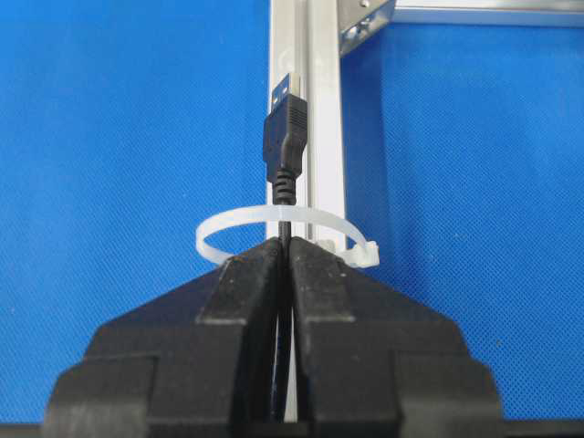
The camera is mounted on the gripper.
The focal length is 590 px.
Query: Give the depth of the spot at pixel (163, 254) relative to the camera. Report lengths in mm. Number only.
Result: 235
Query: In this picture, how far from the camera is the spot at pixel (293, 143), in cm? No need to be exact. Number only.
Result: 15
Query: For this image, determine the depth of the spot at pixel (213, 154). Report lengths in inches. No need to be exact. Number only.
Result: 10
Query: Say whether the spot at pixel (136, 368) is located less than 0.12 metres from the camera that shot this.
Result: Yes.
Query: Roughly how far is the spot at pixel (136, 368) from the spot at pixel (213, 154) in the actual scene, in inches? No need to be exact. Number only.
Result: 7
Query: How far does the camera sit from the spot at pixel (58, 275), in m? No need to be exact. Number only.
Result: 0.23
